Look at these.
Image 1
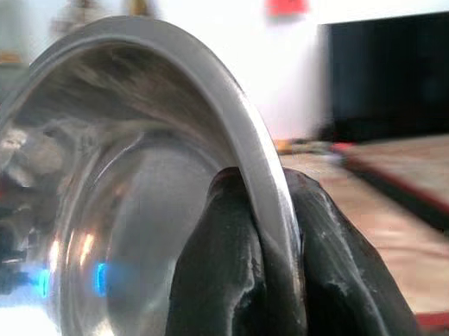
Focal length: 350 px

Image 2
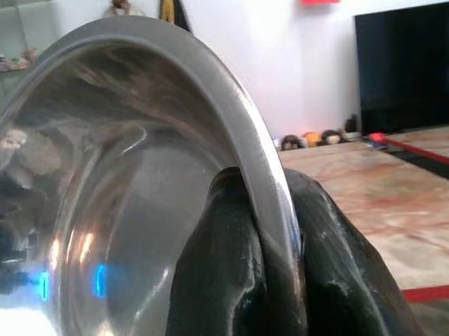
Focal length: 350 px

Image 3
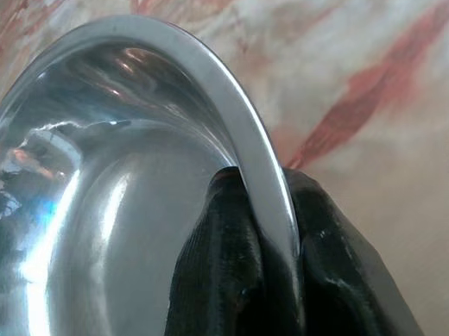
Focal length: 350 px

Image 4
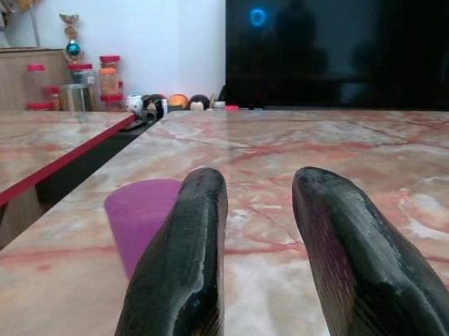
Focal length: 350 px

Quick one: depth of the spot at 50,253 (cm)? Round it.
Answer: ~36 cm
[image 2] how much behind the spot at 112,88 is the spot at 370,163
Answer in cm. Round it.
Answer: ~82 cm
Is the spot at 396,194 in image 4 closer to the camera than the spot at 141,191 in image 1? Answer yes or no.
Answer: no
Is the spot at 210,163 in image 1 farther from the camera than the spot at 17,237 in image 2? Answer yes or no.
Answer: no
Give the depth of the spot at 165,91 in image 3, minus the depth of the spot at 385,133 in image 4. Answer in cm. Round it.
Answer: -64 cm
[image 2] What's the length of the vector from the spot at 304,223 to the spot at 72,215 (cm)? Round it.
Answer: ~13 cm
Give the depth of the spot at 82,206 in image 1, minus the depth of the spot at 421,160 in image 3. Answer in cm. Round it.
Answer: 5 cm
